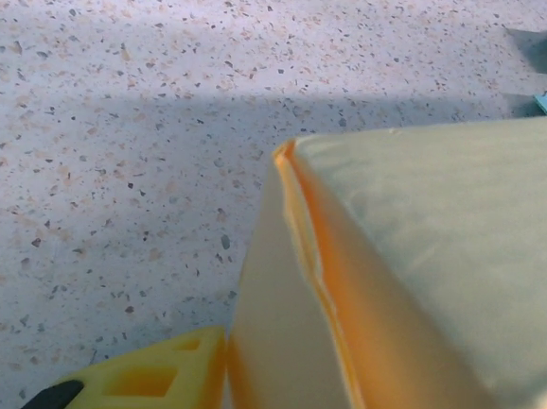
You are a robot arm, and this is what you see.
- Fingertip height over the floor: 4 cm
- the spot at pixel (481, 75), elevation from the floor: 0 cm
